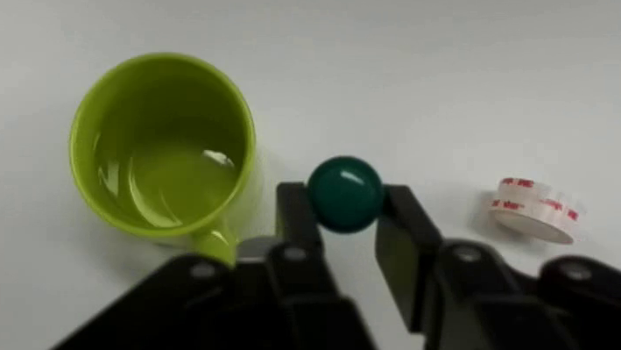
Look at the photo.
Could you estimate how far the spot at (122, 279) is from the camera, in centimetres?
36.0
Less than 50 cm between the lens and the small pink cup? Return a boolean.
Not found.
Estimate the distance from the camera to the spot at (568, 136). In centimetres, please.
38.2
